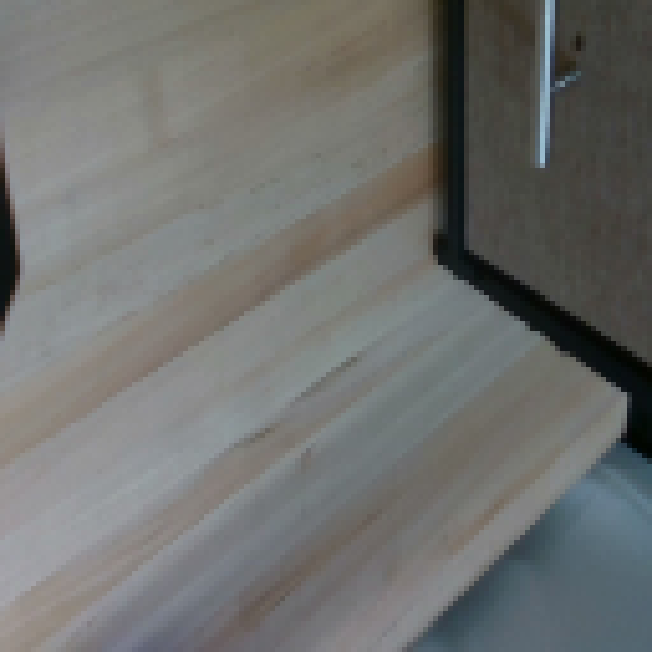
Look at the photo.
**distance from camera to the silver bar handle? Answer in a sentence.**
From the lens, the silver bar handle is about 415 millimeters away.

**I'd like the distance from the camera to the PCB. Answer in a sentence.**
I can't find the PCB in this picture.

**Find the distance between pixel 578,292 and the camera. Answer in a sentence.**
Pixel 578,292 appears at a camera distance of 435 millimeters.

